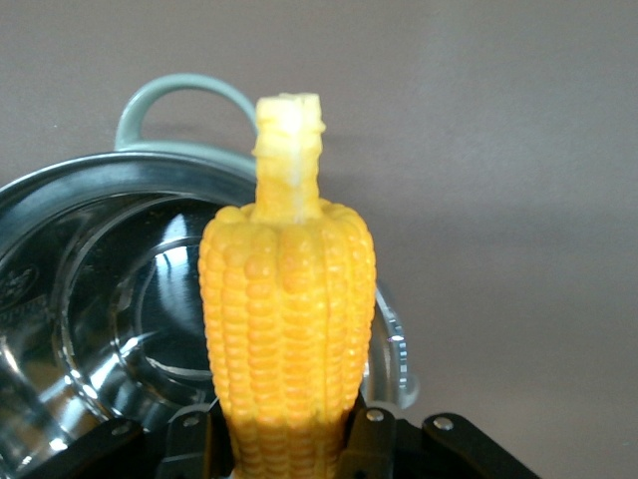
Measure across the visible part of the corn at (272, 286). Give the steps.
Real size: about 4.9 cm
Opposite edges: (200, 286), (376, 286)
Size in pixels = 376 - 200 = 176 px
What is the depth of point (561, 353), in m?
0.33
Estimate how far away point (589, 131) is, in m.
0.30
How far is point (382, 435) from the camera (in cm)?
10.6
